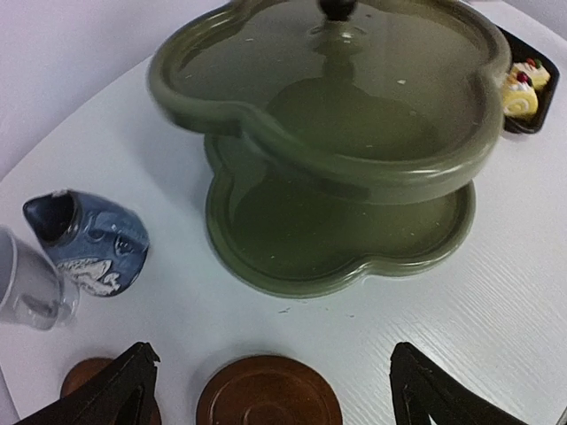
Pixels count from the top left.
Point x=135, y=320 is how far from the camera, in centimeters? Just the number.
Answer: 24
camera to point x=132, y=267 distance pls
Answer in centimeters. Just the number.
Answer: 25
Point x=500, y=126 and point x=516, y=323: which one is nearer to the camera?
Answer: point x=500, y=126
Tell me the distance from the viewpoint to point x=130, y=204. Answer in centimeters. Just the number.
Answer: 30
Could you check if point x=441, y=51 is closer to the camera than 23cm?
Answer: yep
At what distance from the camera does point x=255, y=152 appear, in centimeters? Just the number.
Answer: 13
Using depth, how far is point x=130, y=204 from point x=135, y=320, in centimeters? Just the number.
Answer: 12
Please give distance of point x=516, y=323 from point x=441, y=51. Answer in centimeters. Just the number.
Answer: 23
